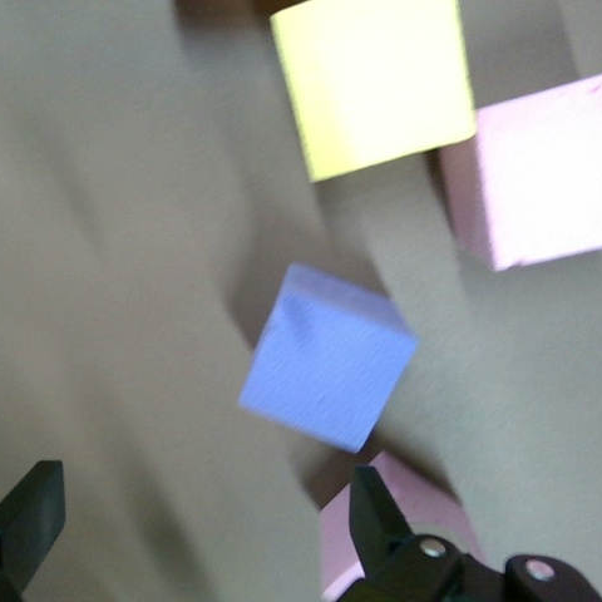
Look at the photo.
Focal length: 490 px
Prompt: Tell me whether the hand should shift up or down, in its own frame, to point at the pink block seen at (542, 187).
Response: up

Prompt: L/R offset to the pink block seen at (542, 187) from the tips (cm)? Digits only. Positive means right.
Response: +12.2

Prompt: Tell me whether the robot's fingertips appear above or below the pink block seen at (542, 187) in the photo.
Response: below

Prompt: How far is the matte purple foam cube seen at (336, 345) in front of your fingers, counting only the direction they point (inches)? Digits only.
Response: 1.7

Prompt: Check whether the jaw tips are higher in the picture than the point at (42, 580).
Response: yes

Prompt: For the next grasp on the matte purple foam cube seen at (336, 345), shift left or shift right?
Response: right

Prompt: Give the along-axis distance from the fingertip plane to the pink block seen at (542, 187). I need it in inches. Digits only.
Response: 0.9

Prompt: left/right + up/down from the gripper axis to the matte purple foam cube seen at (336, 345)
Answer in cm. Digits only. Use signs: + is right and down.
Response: (+5.2, -4.2)

